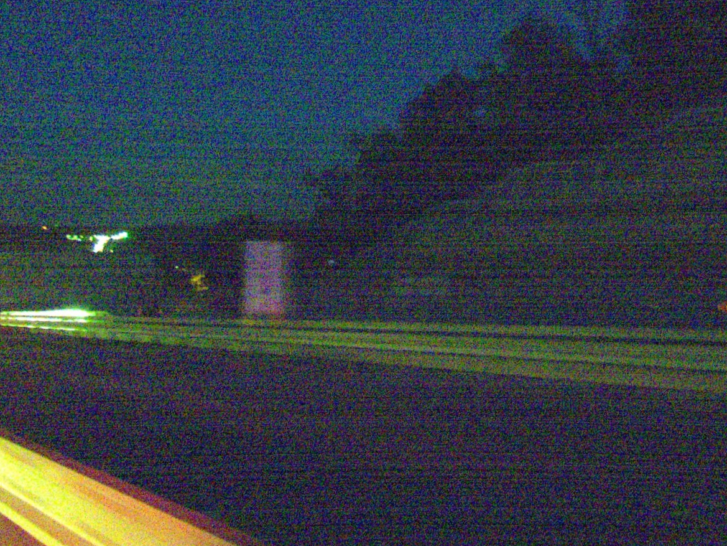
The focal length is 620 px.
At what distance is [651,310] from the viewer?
4169 centimetres

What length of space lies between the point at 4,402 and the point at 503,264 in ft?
159

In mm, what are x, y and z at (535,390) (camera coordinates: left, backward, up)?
(-2718, -9505, -1805)

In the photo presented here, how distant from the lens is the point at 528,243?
53825mm

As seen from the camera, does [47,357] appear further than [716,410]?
Yes

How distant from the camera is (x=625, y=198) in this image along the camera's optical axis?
48.0 metres

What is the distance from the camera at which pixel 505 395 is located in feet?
30.3

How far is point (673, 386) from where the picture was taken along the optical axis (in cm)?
917

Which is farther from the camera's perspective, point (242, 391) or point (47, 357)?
point (47, 357)

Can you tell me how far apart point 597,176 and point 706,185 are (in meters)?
9.01

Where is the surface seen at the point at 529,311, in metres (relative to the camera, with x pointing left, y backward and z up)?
(-13.41, -48.64, -3.02)

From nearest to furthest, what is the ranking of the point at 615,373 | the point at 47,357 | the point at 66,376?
the point at 615,373, the point at 66,376, the point at 47,357

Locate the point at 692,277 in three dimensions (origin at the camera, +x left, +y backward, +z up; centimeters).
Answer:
(-2424, -4315, -27)

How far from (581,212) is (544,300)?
801 cm

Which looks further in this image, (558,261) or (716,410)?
(558,261)

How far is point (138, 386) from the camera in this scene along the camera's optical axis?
12.1m

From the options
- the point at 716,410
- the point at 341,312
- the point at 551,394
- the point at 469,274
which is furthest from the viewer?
the point at 341,312

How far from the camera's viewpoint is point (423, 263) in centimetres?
6323

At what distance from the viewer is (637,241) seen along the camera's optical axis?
46752 millimetres

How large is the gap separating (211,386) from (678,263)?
41.8 m

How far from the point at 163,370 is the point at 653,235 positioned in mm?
41418

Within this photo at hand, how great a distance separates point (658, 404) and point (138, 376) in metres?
10.6

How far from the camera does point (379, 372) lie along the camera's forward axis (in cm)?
1288
